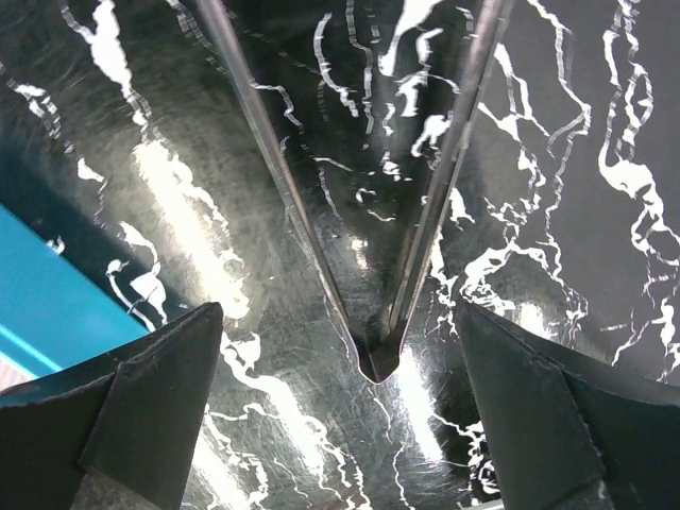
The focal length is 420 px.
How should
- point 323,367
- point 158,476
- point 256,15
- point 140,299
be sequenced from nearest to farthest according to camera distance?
point 158,476 < point 256,15 < point 140,299 < point 323,367

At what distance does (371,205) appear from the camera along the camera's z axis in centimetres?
20.0

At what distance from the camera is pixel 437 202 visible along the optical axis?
20.2 cm

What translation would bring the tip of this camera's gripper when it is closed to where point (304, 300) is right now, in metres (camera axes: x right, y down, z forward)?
(-0.019, 0.002, 0.071)

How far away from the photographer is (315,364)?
24.0 centimetres

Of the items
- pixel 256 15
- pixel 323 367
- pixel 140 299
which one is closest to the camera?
pixel 256 15

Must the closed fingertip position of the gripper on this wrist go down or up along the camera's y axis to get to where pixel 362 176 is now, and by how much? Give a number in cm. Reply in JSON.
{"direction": "up", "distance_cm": 5.8}

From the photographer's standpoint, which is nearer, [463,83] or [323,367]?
[463,83]

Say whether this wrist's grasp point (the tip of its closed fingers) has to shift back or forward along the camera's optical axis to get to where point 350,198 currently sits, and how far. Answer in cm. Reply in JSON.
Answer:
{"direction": "forward", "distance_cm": 4.8}

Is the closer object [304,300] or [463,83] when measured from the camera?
[463,83]

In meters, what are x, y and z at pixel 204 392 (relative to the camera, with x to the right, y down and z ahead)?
(-0.045, 0.043, 0.133)

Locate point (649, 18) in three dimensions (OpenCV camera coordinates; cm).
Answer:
(12.8, -10.1, 17.3)

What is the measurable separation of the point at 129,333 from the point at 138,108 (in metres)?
0.108

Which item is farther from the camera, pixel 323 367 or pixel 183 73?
pixel 323 367

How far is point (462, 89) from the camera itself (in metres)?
0.179

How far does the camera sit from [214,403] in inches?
9.74

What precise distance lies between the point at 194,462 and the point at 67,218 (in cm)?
17.3

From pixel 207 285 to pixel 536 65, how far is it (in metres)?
0.183

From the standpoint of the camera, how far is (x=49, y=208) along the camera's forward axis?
0.187 metres

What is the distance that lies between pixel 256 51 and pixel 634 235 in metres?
0.210

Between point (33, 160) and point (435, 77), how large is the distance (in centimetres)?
17.6

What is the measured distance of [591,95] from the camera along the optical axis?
0.185m

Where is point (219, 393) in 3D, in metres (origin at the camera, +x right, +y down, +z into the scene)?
(-0.074, 0.079, 0.244)

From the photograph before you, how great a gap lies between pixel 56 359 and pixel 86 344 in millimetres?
16

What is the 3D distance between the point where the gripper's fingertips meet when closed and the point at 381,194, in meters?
0.073

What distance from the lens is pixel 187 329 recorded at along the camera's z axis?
0.389 feet

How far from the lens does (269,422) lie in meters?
0.258
